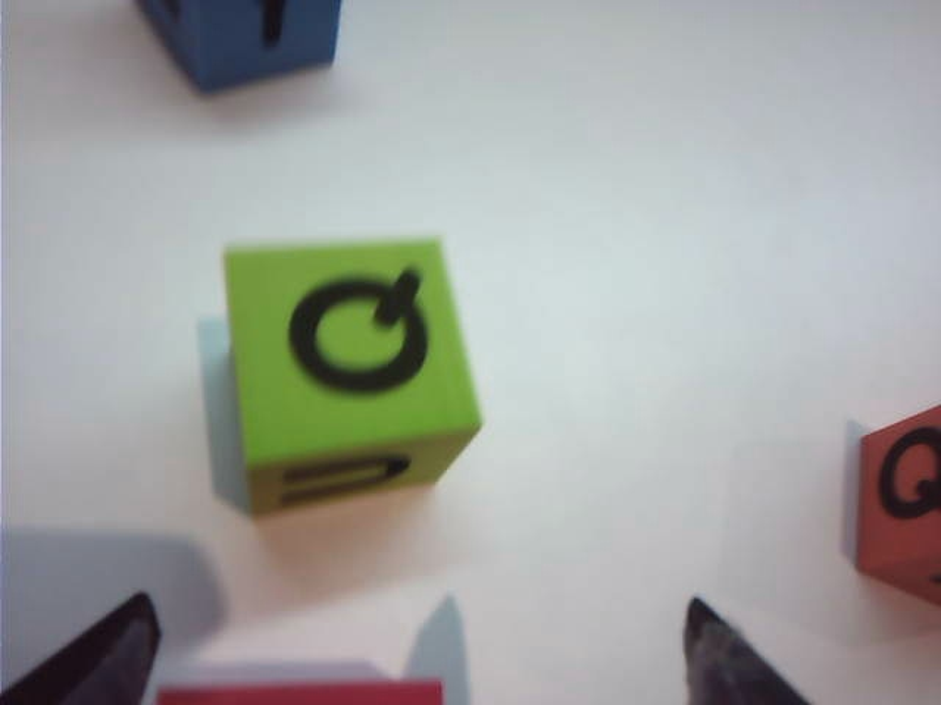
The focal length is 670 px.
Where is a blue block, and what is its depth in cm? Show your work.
Pixel: (227, 43)
Edges: (166, 45), (334, 45)
Apparent size = 334 - 166 = 168 px
Real size ≈ 5.4 cm
Depth = focal length * real size / apparent size = 670 * 5.4 / 168 = 21.5 cm
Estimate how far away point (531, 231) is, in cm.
24.3
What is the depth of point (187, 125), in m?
0.219
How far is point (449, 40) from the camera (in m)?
0.270
